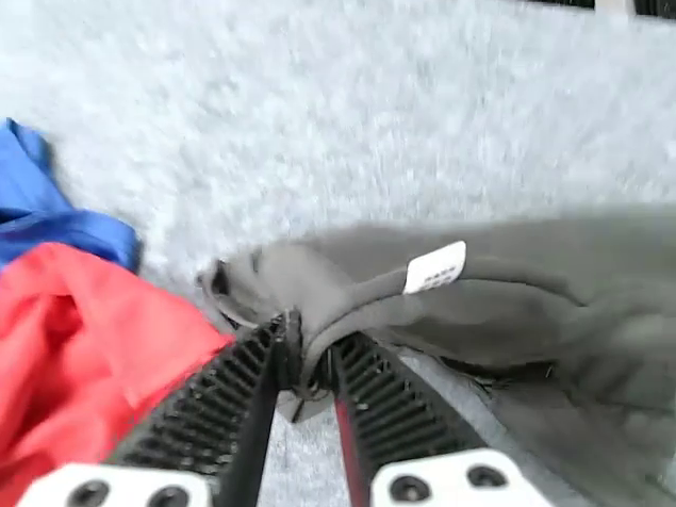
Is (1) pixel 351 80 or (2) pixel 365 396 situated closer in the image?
(2) pixel 365 396

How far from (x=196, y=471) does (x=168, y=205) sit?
0.925ft

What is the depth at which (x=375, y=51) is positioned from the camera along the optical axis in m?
0.362

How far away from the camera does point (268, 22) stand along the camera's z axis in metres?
0.370

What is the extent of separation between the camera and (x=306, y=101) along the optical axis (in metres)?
0.353

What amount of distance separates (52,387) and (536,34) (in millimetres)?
392

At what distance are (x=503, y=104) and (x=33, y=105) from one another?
344 millimetres

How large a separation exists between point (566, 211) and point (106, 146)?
322 mm

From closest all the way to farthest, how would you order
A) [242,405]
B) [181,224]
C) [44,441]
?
[242,405], [44,441], [181,224]

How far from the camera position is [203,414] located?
8.9 cm

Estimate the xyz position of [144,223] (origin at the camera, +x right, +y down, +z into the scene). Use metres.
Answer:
(-0.133, -0.021, 0.331)

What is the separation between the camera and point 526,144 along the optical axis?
0.339 m

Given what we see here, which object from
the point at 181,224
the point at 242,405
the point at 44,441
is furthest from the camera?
the point at 181,224

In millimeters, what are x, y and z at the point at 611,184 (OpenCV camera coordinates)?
(183, -46, 330)

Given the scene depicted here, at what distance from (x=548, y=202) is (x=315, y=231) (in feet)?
0.513

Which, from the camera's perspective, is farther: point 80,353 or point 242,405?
point 80,353

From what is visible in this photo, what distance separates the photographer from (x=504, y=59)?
357 millimetres

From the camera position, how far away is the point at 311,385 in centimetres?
12.5

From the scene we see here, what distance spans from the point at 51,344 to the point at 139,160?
5.66 inches

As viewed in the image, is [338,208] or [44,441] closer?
[44,441]

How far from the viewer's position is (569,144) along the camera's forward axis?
0.338 metres

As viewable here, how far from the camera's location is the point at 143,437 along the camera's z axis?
83 millimetres

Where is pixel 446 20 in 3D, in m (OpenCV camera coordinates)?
(0.082, -0.176, 0.368)
